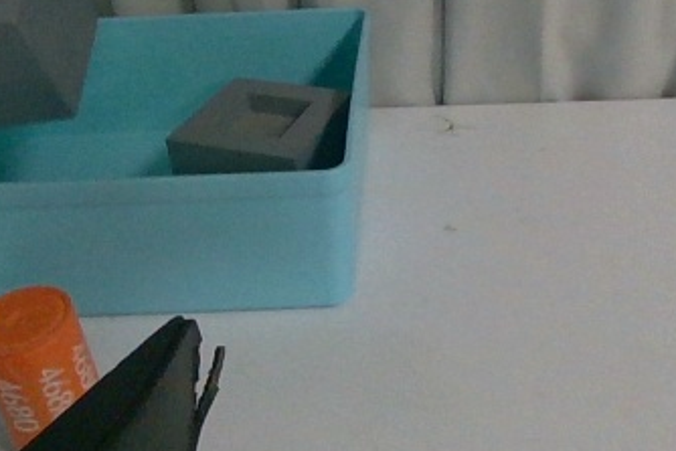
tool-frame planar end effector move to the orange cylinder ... 187 millimetres left / 182 millimetres down
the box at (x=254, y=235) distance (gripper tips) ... 364 millimetres
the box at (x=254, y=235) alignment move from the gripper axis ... 106 millimetres left / 199 millimetres down
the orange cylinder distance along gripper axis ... 187 millimetres
